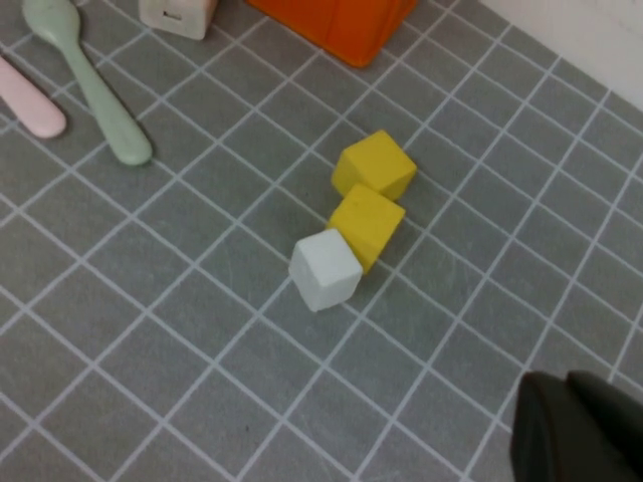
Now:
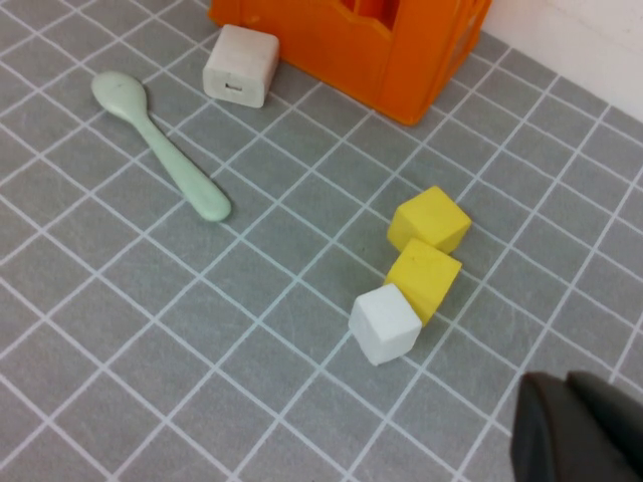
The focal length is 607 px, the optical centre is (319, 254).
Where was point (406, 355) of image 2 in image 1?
[346, 302]
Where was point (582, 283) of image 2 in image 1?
[522, 234]
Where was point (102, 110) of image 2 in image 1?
[30, 34]
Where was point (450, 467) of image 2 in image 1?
[385, 412]
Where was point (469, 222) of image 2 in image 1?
[415, 169]
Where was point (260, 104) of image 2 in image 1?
[201, 37]
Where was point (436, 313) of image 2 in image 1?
[378, 260]
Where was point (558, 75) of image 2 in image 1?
[510, 24]
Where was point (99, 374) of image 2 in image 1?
[21, 315]
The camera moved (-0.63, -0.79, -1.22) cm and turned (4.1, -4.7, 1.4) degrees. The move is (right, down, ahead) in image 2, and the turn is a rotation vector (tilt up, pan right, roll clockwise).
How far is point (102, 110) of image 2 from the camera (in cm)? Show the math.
In image 1: (30, 34)
Lens distortion: small
Without the rotation = (30, 34) rotated by (-4.1, 4.7, -1.4) degrees = (90, 95)
Disparity in y = 95 - 110 = -15 px
Pixels from centre = 95 - 254 = -159 px
Depth = (focal length * move down - pixels from centre * move ahead) / disparity = (607 * (-0.79) - (-159) * (-1.22)) / (-15) = (-479.53 - 193.98) / (-15) = -673.51 / (-15) = 44.9 cm
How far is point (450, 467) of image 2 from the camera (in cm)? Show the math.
In image 1: (385, 412)
Lens distortion: small
Without the rotation = (385, 412) rotated by (-4.1, 4.7, -1.4) degrees = (443, 459)
Disparity in y = 459 - 467 = -8 px, too small to triangulate
Estimated depth ≈ 35.2 cm
